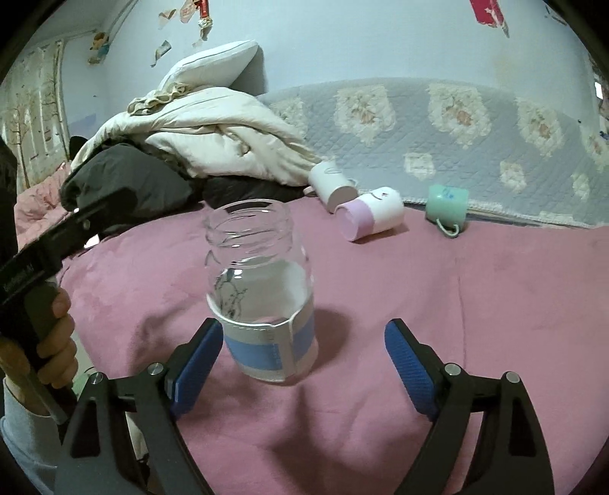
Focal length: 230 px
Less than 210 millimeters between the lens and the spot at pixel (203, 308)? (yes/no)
no
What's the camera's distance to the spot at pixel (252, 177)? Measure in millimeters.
about 532 millimeters
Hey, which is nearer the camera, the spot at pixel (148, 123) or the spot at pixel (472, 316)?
the spot at pixel (472, 316)
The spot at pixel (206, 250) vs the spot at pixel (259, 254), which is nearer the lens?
the spot at pixel (259, 254)
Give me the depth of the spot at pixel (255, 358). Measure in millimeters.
about 162 millimeters
